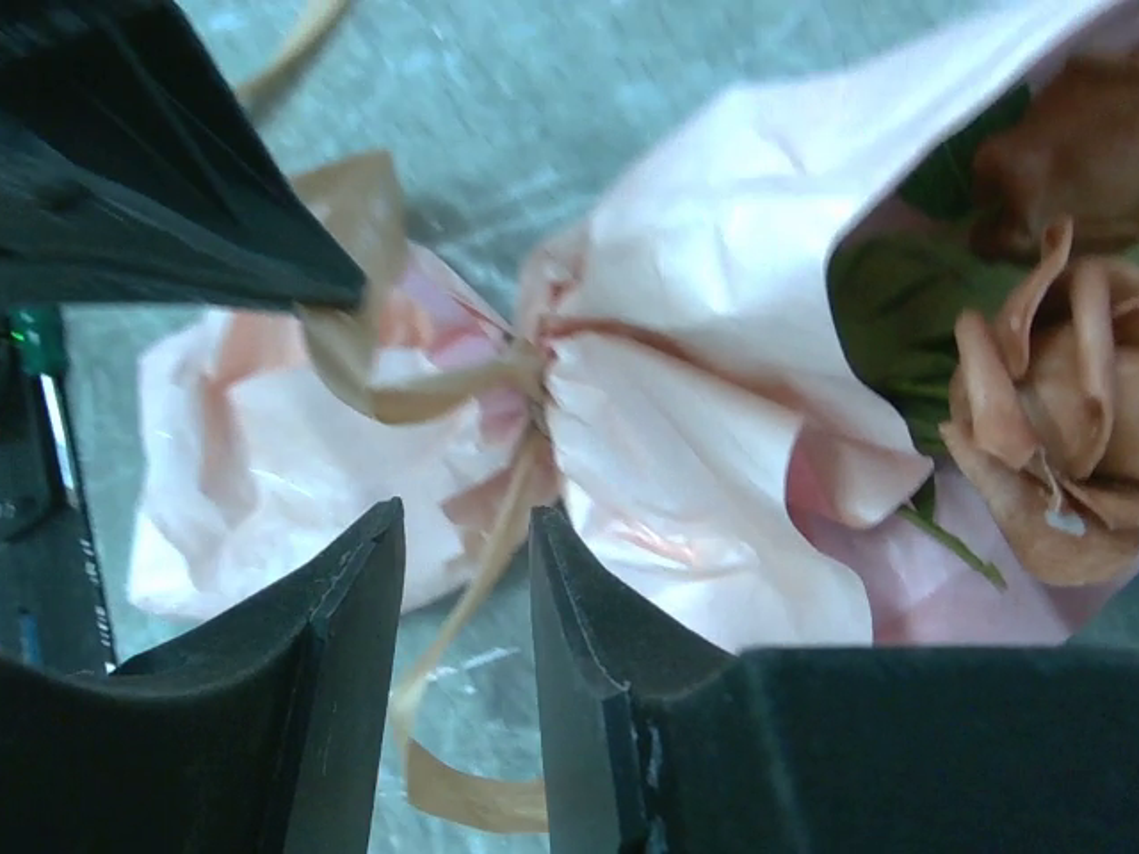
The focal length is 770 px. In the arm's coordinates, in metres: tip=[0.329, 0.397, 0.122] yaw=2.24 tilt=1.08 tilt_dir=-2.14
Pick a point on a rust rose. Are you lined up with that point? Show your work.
Rust rose: at (1090, 427)
Going straight down, the gripper lands at: (613, 517)
Offset right in the image: about 0.101 m
Offset up in the image: about 0.015 m
Image right, in the arm's axes = (cos(yaw), sin(yaw)) = (cos(2.24), sin(2.24)) = (-0.620, 0.784)
Image up, in the arm's axes = (-sin(yaw), cos(yaw)) = (-0.784, -0.620)
Move = offset right * image right + offset up * image up = 0.101 * (-0.620, 0.784) + 0.015 * (-0.784, -0.620) = (-0.074, 0.070) m
New position = tip + move = (0.329, 0.397) + (-0.074, 0.070) = (0.255, 0.467) m
Distance to move = sqrt((-0.074)^2 + 0.070^2) = 0.102 m
Lined up (within 0.02 m)? 0.102 >= 0.02, so no
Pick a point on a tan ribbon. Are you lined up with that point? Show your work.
Tan ribbon: at (349, 191)
Going straight down, the gripper lands at: (613, 517)
Offset right in the image: about -0.062 m
Offset up in the image: about 0.092 m
Image right, in the arm's axes = (cos(yaw), sin(yaw)) = (cos(2.24), sin(2.24)) = (-0.620, 0.784)
Image up, in the arm's axes = (-sin(yaw), cos(yaw)) = (-0.784, -0.620)
Move = offset right * image right + offset up * image up = -0.062 * (-0.620, 0.784) + 0.092 * (-0.784, -0.620) = (-0.034, -0.106) m
New position = tip + move = (0.329, 0.397) + (-0.034, -0.106) = (0.295, 0.291) m
Distance to move = sqrt((-0.034)^2 + (-0.106)^2) = 0.111 m
Lined up (within 0.02 m)? 0.111 >= 0.02, so no
